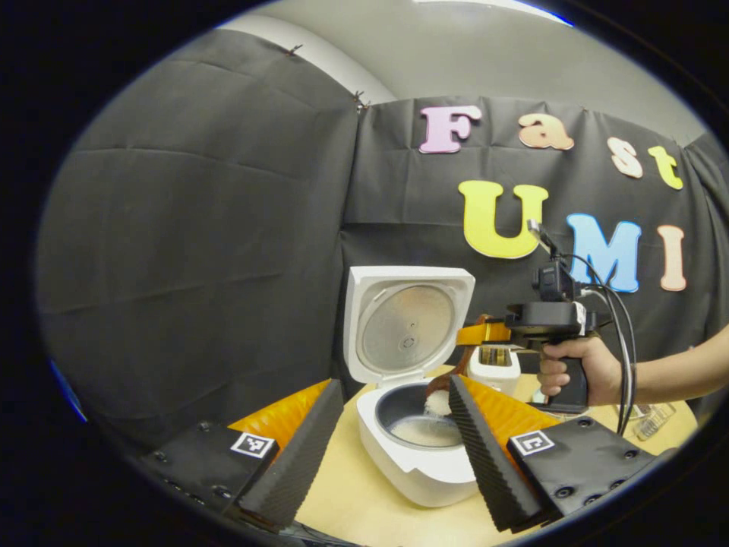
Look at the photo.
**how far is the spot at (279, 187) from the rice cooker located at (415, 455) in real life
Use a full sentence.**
Going straight from the rice cooker located at (415, 455) to the spot at (279, 187) covers 90.4 centimetres.

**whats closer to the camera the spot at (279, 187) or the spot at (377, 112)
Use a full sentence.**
Of the spot at (279, 187) and the spot at (377, 112), nearest the camera position is the spot at (279, 187).

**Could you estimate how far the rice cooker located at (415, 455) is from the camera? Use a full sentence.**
The z-distance from the camera to the rice cooker located at (415, 455) is 22.1 centimetres.

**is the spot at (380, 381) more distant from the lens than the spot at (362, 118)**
no

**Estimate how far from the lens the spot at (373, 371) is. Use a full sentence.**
In this image, the depth of the spot at (373, 371) is roughly 43.3 centimetres.

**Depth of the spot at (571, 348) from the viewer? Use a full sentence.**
Measured from the camera, the spot at (571, 348) is 16.5 centimetres away.

